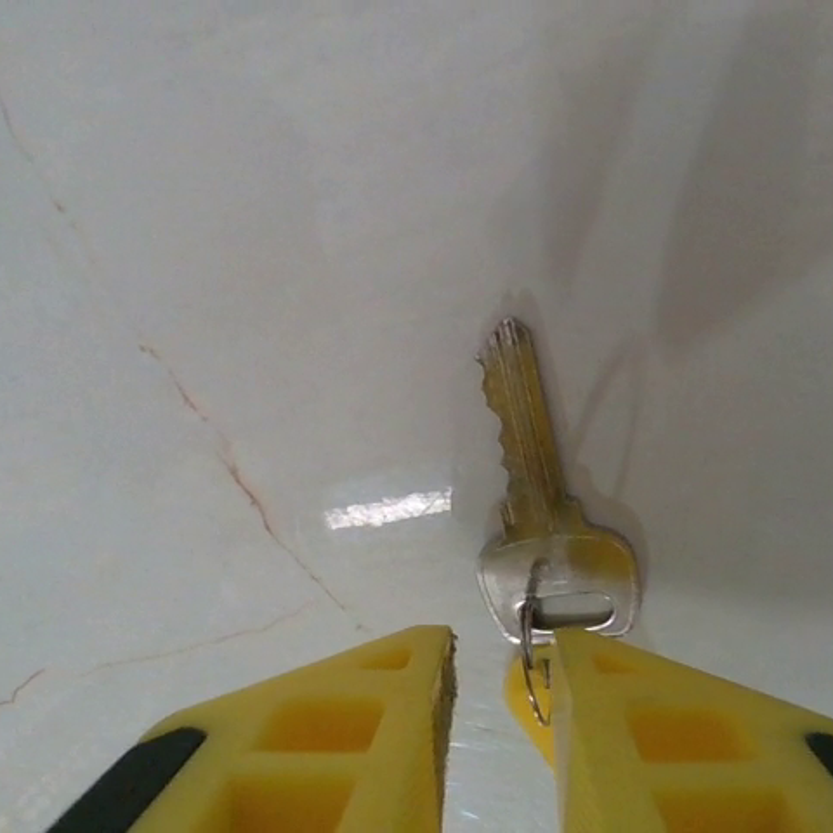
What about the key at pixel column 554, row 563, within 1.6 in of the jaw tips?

yes

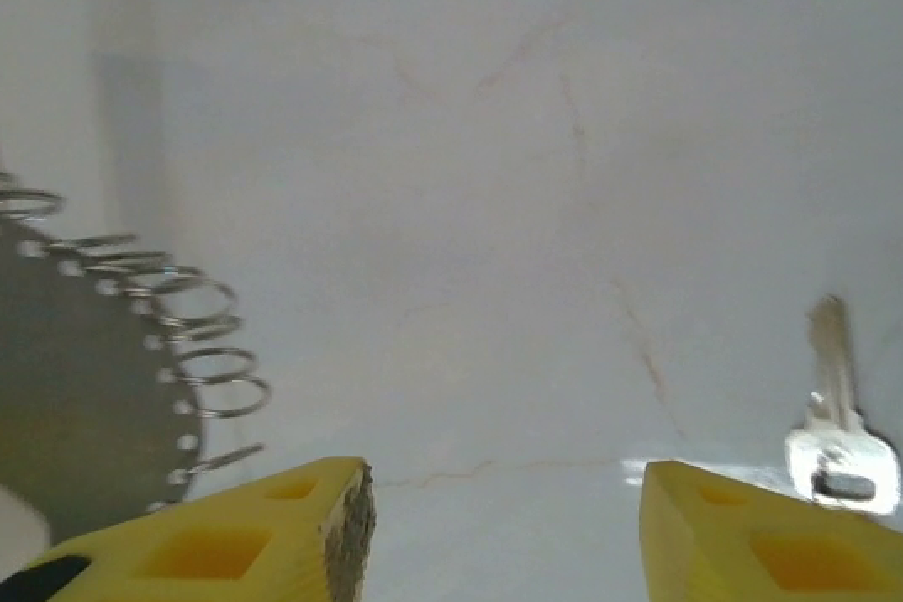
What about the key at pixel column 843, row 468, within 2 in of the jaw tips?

no

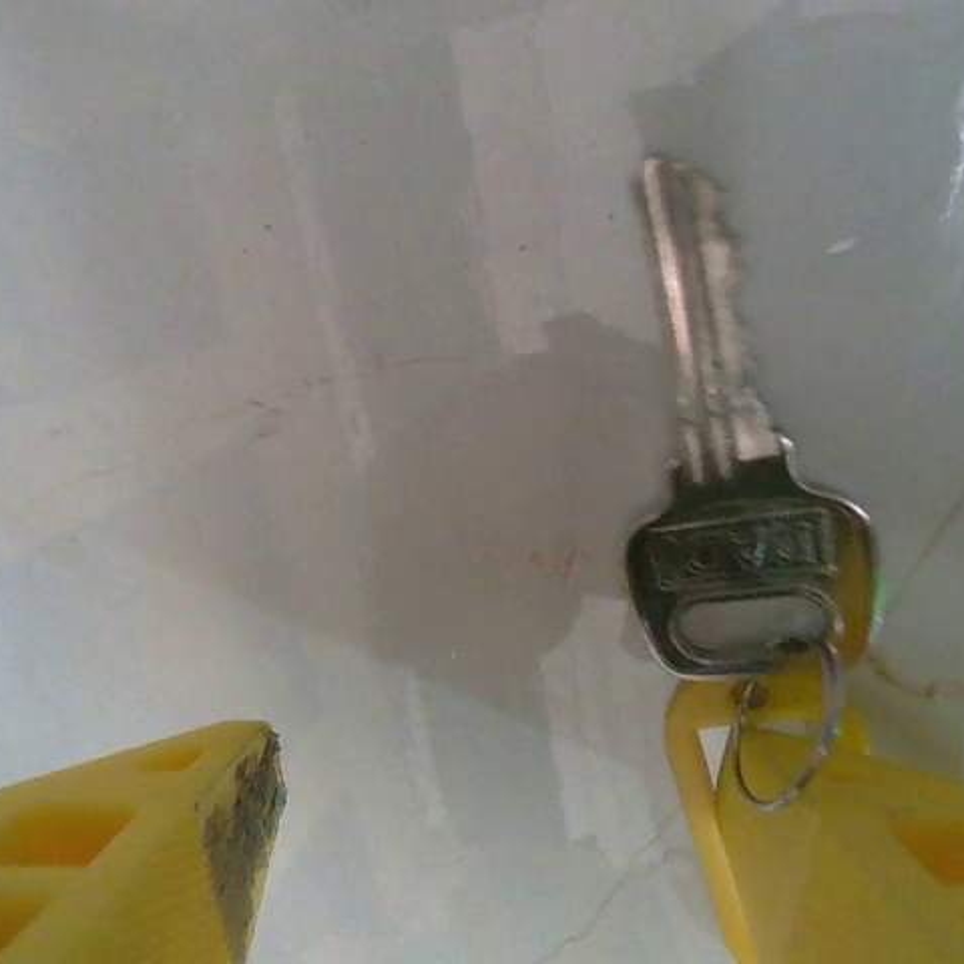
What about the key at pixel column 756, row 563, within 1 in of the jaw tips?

no

